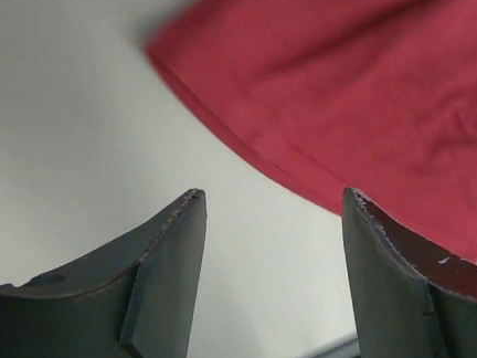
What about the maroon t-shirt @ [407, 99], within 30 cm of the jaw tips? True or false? true
